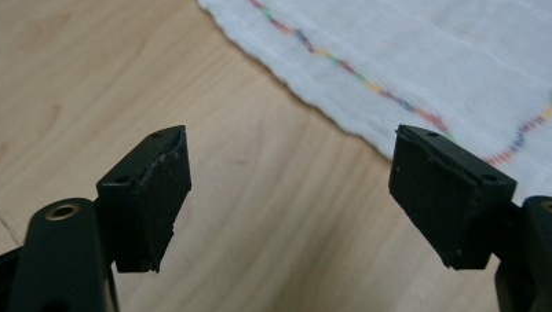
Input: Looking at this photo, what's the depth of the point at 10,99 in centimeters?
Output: 17.1 cm
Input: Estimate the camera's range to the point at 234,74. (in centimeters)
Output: 17.3 cm
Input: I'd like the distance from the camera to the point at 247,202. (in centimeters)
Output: 14.0 cm
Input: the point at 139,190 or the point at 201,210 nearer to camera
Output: the point at 139,190
